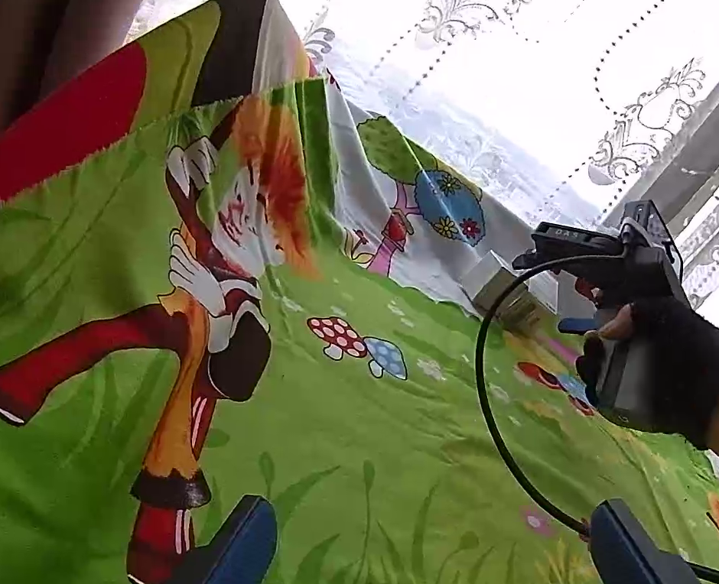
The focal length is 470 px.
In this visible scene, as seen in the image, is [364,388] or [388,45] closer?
[364,388]

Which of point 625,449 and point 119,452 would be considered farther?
point 625,449

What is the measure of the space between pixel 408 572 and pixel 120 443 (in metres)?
0.115

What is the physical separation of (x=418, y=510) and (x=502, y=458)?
0.087 m

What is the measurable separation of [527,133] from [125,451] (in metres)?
0.512

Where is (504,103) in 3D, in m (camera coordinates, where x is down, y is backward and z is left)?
(-0.218, -0.487, -0.153)

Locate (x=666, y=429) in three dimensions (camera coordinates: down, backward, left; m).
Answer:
(0.085, -0.253, -0.201)

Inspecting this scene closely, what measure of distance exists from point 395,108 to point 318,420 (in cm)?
40.1

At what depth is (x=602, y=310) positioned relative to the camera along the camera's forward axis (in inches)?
14.27

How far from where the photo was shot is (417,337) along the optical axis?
0.318 metres

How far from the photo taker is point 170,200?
0.607 feet

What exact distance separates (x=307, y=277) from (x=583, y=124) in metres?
0.389

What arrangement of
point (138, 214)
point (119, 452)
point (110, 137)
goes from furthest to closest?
point (138, 214)
point (110, 137)
point (119, 452)

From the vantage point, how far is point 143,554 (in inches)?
4.47

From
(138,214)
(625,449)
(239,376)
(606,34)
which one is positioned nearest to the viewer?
(138,214)

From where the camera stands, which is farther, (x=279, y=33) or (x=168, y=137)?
(x=279, y=33)

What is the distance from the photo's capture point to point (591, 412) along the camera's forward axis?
0.388 metres

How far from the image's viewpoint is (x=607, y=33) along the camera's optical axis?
40.6cm

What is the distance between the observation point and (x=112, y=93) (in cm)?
13.5

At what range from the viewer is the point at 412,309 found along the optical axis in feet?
1.158

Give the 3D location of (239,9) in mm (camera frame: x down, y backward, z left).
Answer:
(-130, -183, 58)

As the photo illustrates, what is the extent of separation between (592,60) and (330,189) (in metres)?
0.332

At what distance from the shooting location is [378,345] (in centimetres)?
28.2
